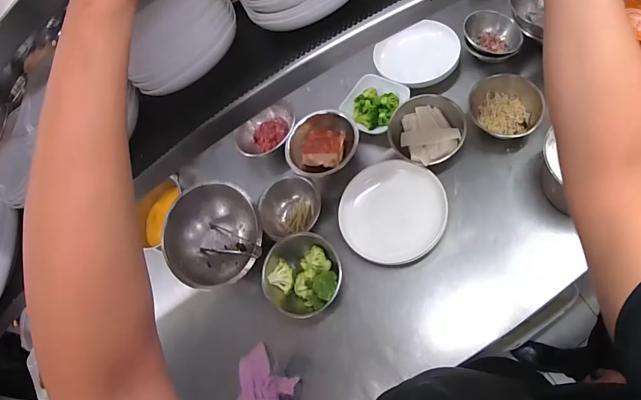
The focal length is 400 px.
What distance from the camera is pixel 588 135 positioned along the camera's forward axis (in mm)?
250

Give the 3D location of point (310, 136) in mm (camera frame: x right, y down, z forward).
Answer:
(-25, -149, 936)

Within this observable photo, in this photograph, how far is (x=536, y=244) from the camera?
704 millimetres

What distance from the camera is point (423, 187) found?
0.769 m

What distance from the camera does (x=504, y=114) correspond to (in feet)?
2.643

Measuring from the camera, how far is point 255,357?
0.811 metres

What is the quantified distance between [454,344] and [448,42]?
727 millimetres

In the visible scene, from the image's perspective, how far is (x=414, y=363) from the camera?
713 mm

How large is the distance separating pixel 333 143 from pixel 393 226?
0.816ft

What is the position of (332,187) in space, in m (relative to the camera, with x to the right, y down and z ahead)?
(0.029, -0.030, 0.951)

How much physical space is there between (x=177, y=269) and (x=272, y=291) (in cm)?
23.3

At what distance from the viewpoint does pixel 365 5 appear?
1.393ft

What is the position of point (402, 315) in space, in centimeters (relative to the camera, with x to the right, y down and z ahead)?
(15.4, 23.1, 75.0)

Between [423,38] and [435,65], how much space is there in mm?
85

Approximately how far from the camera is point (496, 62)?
89.6cm

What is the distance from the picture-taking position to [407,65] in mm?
952
